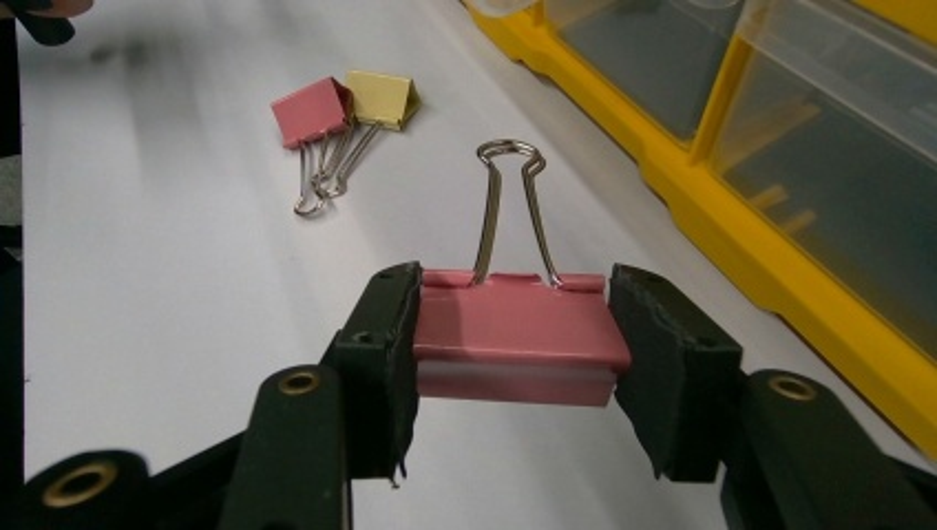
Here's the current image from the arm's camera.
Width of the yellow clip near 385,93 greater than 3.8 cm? no
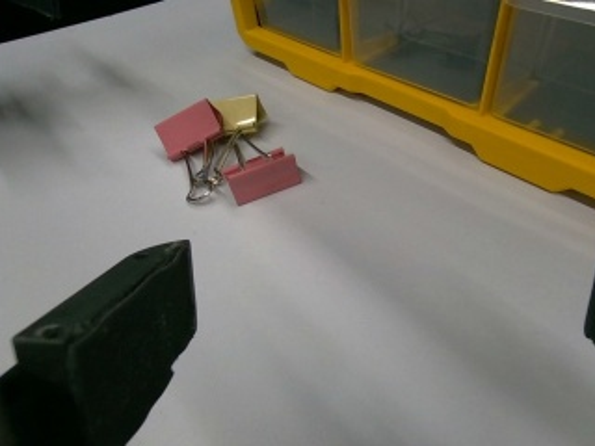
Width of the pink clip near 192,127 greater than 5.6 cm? no
